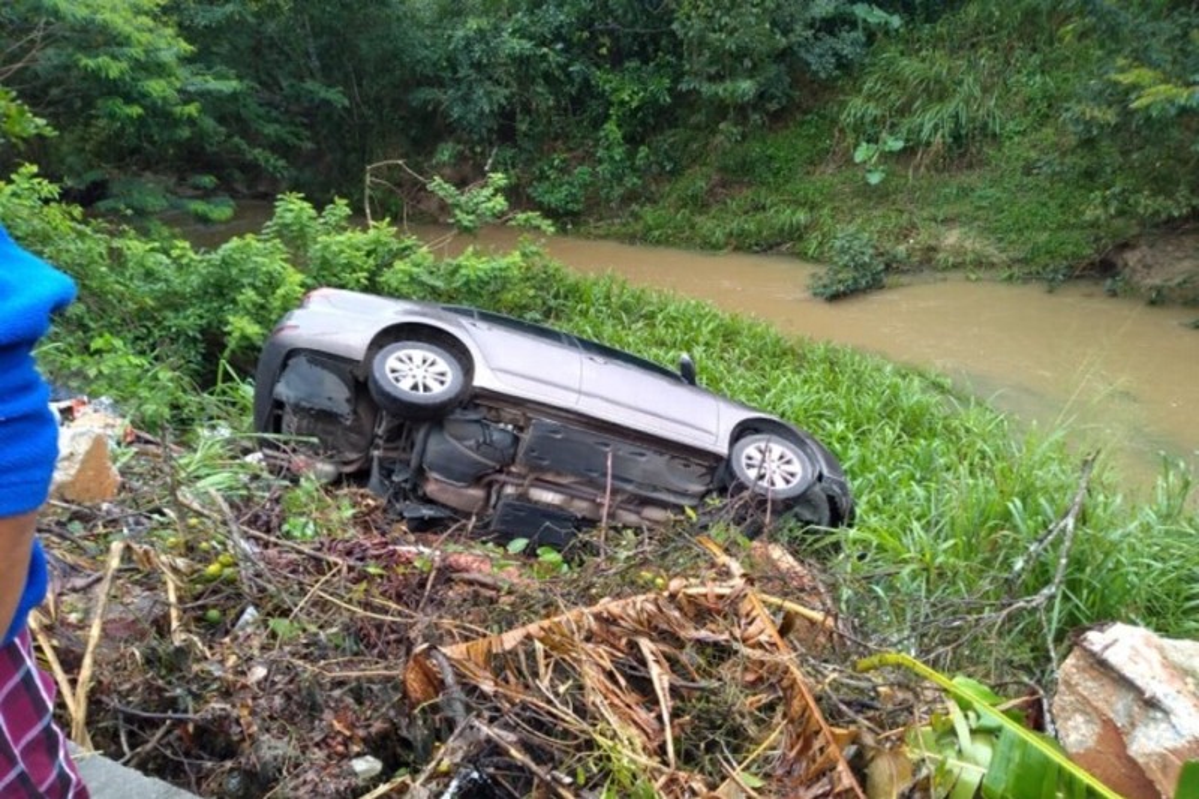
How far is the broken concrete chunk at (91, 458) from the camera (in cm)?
323.4
